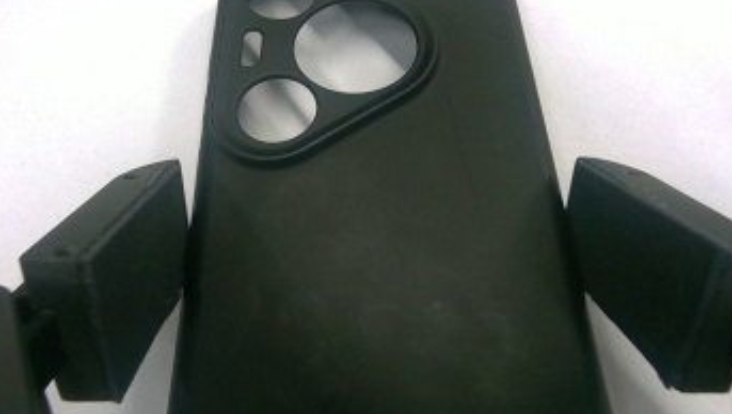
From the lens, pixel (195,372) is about 7.4 centimetres away.
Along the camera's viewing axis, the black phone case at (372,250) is 9.1 centimetres out.
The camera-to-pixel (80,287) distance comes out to 5.7 centimetres.
